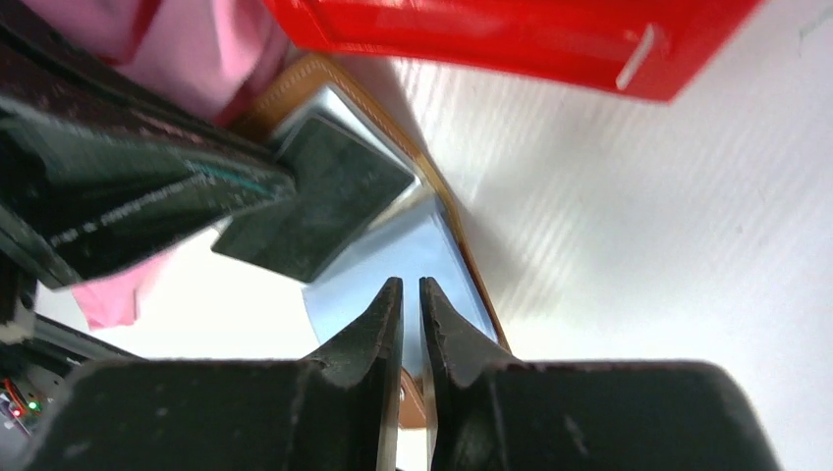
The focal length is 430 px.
Q: Which direction and how far sideways to align the fingertips with the dark grey credit card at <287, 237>? Round it.
A: left by 2 inches
Q: Tell me the distance from the viewpoint to the dark grey credit card. Round it.
A: 8 inches
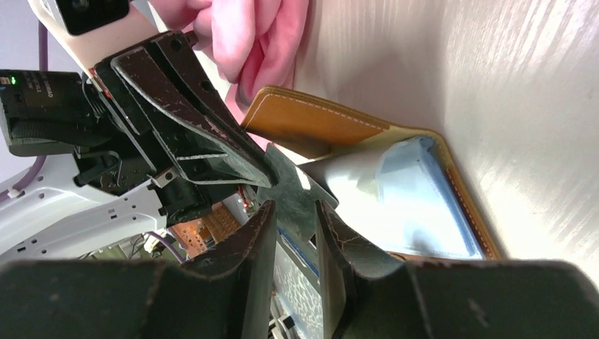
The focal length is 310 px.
Q: Tell me the distance from the viewpoint to the brown card holder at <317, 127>. Round it.
A: 7 inches
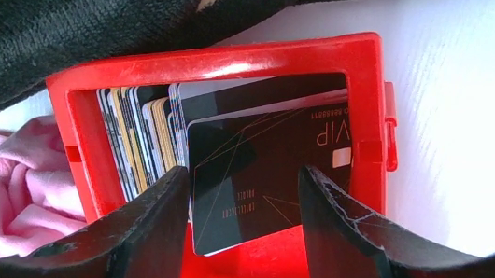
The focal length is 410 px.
Q: Tell me the distance from the viewpoint to the thin dark credit card at <250, 151>. Round it.
A: 5 inches
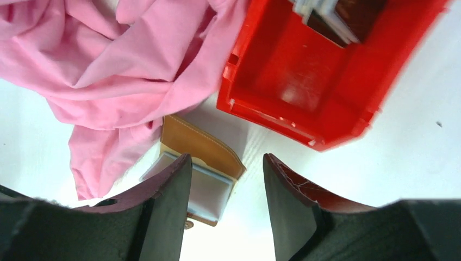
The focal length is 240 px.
Q: Tell me the distance from the viewpoint to the red plastic bin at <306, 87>. Round it.
A: 10 inches
